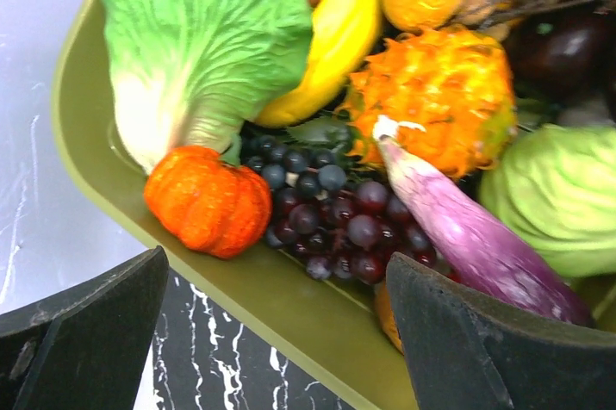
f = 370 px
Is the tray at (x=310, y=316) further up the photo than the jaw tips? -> No.
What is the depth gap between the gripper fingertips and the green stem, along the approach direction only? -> About 10 centimetres.
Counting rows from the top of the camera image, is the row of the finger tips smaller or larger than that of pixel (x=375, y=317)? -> Smaller.
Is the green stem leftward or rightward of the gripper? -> Left.
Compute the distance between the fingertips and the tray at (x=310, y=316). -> About 9 centimetres.
